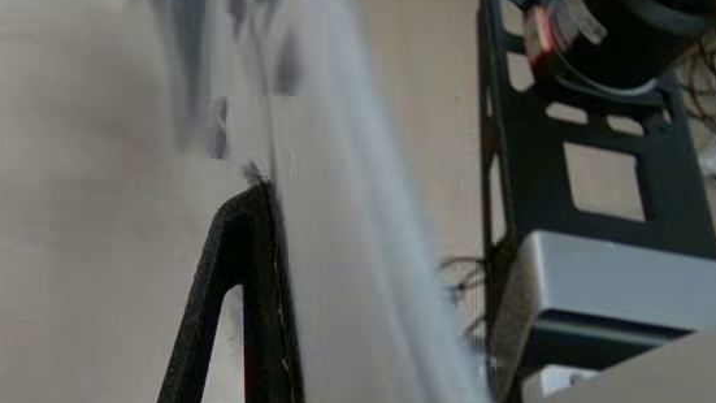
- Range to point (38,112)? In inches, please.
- I'd estimate 9.9 in.
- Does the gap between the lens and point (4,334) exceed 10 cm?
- yes
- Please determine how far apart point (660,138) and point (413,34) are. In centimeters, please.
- Approximately 87.1 cm.
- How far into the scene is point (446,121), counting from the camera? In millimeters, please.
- It's about 1411 mm away.
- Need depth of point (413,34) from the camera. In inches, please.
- Roughly 57.5 in from the viewpoint.
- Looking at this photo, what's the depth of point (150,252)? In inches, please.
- That's 9.7 in.
